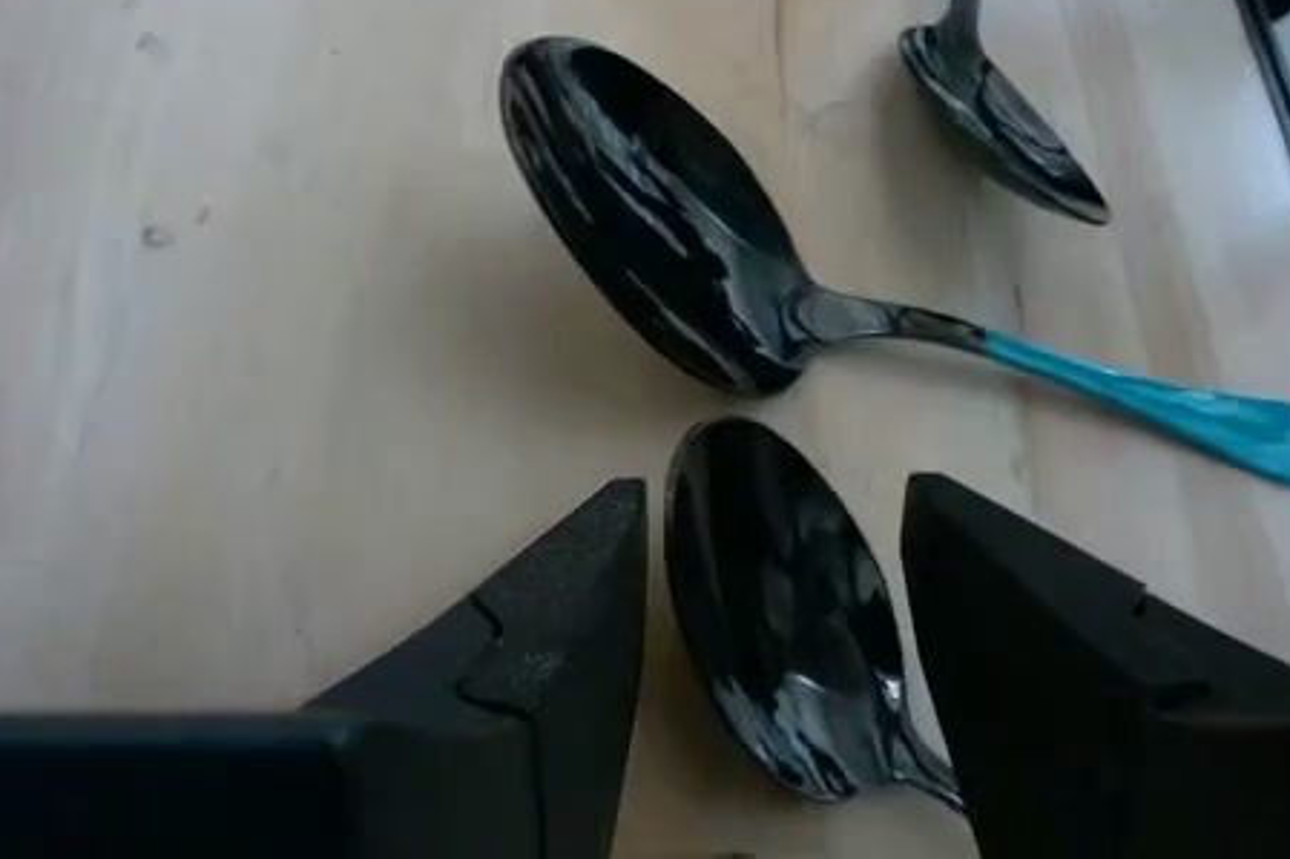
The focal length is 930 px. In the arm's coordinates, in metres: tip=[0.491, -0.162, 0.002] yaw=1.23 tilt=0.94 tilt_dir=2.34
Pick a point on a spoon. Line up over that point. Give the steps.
Spoon: pixel (780, 607)
Going straight down, the gripper lands at: (773, 517)
Error right in the image ~ 0.001 m
Error up in the image ~ -0.010 m
Image right, in the arm's axes = (cos(yaw), sin(yaw)) = (cos(1.23), sin(1.23)) = (0.334, 0.942)
Image up, in the arm's axes = (-sin(yaw), cos(yaw)) = (-0.942, 0.334)
Move = error right * image right + error up * image up = 0.001 * (0.334, 0.942) + (-0.010) * (-0.942, 0.334) = (0.010, -0.002) m
New position = tip + move = (0.491, -0.162) + (0.010, -0.002) = (0.501, -0.164) m
Distance to move = sqrt(0.010**2 + (-0.002)**2) = 0.010 m
Lined up before the move (within 0.02 m)? 0.010 < 0.02, so yes
